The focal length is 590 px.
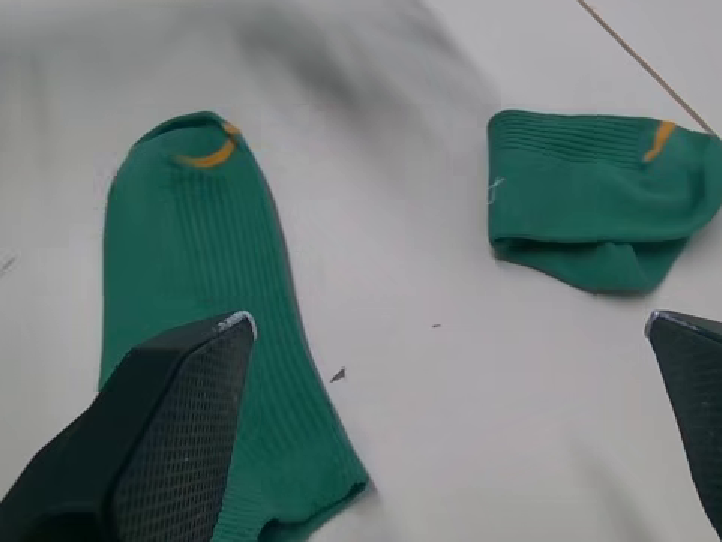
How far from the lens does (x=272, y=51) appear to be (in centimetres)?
33.4

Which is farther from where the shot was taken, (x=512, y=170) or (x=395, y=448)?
(x=512, y=170)

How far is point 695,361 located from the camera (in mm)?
85

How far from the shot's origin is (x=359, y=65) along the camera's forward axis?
1.078 ft

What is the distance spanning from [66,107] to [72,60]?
0.131 ft

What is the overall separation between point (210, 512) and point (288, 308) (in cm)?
14.8

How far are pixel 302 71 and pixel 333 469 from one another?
22.0 centimetres

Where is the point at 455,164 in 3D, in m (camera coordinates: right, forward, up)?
(0.047, 0.285, 0.052)

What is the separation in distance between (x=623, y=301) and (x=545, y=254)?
0.037 m

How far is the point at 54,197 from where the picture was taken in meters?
0.279

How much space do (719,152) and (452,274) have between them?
0.138m

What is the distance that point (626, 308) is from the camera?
0.762 ft

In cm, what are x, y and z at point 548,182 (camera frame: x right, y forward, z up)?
(8.5, 25.9, 4.0)

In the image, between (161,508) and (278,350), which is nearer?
(161,508)

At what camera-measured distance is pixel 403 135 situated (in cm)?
29.6

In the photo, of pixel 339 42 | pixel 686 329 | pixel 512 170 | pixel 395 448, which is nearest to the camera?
pixel 686 329

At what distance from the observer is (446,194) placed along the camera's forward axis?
0.273 metres

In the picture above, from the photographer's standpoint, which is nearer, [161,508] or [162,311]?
[161,508]

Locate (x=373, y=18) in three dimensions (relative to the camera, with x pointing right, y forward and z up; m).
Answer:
(0.008, 0.358, 0.154)

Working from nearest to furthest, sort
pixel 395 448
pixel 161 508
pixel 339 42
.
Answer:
pixel 161 508 < pixel 395 448 < pixel 339 42

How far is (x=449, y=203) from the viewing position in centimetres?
27.0

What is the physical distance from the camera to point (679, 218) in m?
0.246

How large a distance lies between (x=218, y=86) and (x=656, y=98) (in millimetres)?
241
